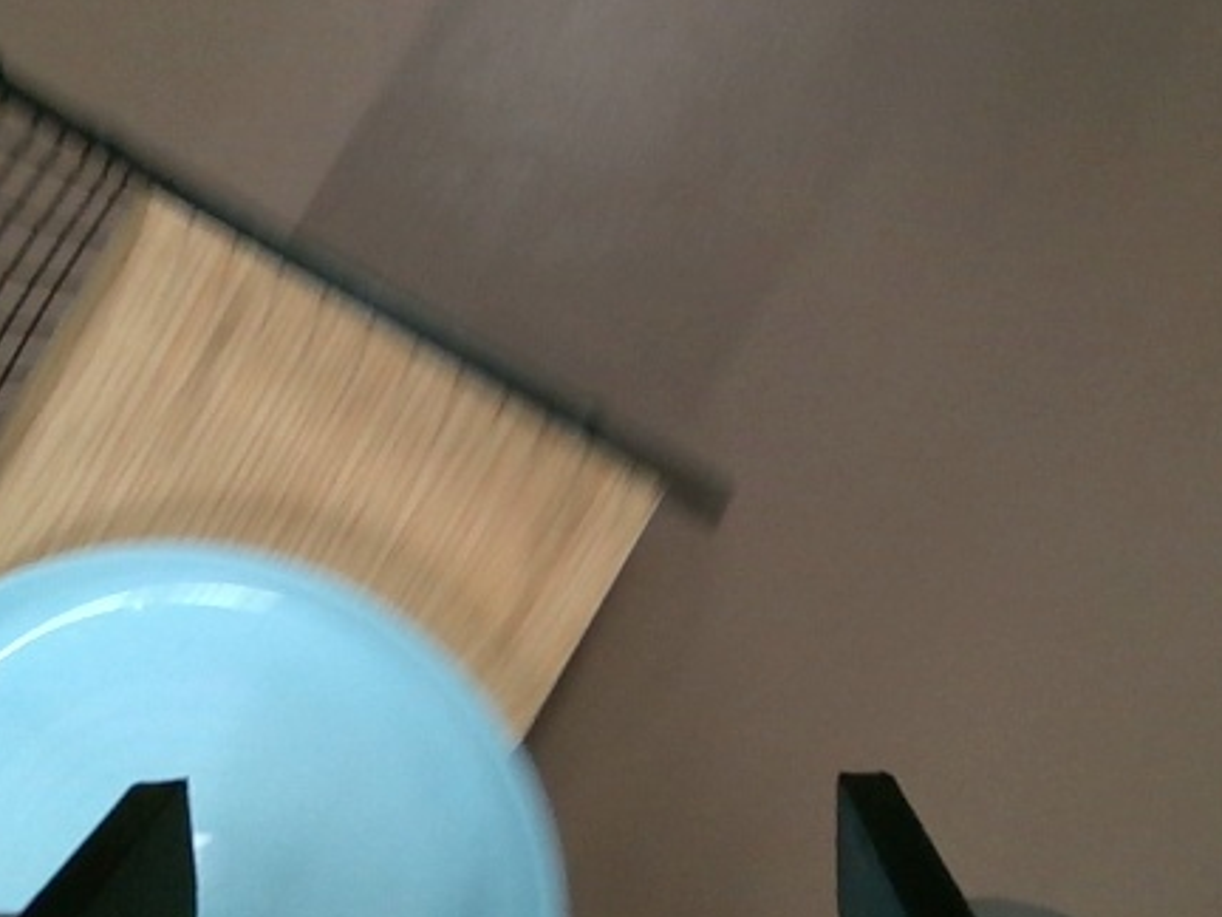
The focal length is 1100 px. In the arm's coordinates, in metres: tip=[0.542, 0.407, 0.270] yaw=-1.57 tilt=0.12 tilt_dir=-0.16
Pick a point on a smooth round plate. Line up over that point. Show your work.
Smooth round plate: at (383, 912)
Going straight down, the gripper lands at: (531, 635)
Error right in the picture ≈ -0.034 m
Error up in the picture ≈ -0.060 m
Picture right, in the arm's axes = (cos(yaw), sin(yaw)) = (cos(-1.57), sin(-1.57)) = (0.001, -1.000)
Picture up, in the arm's axes = (-sin(yaw), cos(yaw)) = (1.000, 0.001)
Move = error right × picture right + error up × picture up = -0.034 × (0.001, -1.000) + (-0.060) × (1.000, 0.001) = (-0.060, 0.034) m
Target = tip + move = (0.542, 0.407) + (-0.060, 0.034) = (0.482, 0.441) m
Length of the move = √((-0.060)² + 0.034²) = 0.069 m
Lined up already (within 0.02 m)? 0.069 ≥ 0.02, so no
